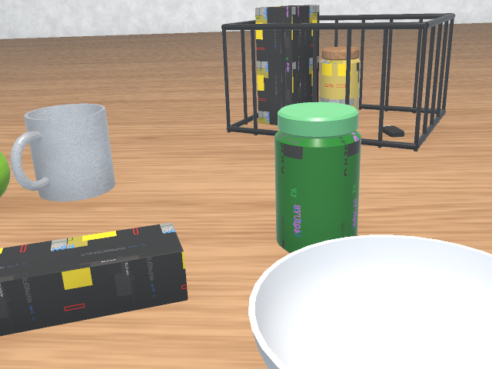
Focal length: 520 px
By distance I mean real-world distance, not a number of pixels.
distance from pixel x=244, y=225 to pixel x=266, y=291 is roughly 196 millimetres
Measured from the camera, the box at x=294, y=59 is 771 millimetres away.
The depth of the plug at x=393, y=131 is 723 millimetres.
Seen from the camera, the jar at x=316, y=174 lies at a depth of 370 millimetres.
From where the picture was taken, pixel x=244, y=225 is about 466 millimetres away.
